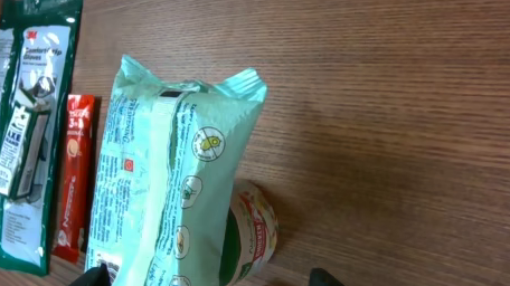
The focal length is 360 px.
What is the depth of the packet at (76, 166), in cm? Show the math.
Actual size ≈ 15.1 cm
Endpoints: (67, 260), (83, 95)
Apparent size = sqrt((83 - 67)^2 + (260 - 95)^2) = 166 px
Distance from the camera = focal length * actual size / apparent size = 360 * 15.1 / 166 = 32.7 cm
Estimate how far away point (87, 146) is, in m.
0.33
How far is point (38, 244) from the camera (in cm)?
35.8
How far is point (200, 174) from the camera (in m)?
0.13
